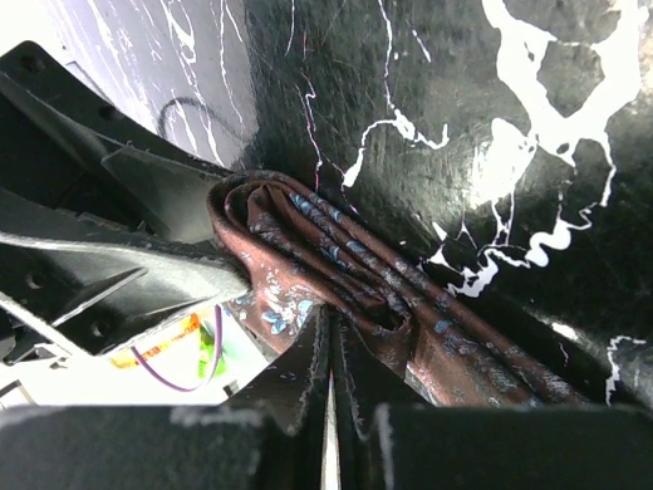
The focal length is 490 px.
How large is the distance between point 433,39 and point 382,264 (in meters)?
0.066

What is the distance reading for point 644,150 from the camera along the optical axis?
6.3cm

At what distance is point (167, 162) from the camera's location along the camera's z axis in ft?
0.619

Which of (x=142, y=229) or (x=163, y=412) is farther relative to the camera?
(x=142, y=229)

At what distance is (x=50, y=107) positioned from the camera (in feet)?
0.609

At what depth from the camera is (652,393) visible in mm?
83

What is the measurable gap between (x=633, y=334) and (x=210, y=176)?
14.9 cm

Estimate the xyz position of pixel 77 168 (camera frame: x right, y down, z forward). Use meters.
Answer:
(-0.104, -0.032, 0.207)

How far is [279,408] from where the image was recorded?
0.077 m

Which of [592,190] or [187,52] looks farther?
[187,52]

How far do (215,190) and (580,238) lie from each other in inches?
4.83

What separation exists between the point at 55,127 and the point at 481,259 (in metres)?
0.172

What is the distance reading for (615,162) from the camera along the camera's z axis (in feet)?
0.223

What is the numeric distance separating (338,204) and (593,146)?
0.291 feet

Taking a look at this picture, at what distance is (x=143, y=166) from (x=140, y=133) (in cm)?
1.3

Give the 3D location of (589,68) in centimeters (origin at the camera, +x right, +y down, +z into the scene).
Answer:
(3.5, -2.3, 6.4)

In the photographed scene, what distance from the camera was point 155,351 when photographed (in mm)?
782

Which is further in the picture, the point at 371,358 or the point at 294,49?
the point at 294,49

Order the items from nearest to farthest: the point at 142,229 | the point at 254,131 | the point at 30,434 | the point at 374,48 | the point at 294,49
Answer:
the point at 30,434 < the point at 374,48 < the point at 294,49 < the point at 254,131 < the point at 142,229

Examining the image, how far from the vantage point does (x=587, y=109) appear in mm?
68

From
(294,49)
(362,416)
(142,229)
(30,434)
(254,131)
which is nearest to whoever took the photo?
(30,434)

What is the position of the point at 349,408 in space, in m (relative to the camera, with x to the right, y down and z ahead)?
(0.004, 0.026, 0.077)

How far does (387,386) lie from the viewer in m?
0.087
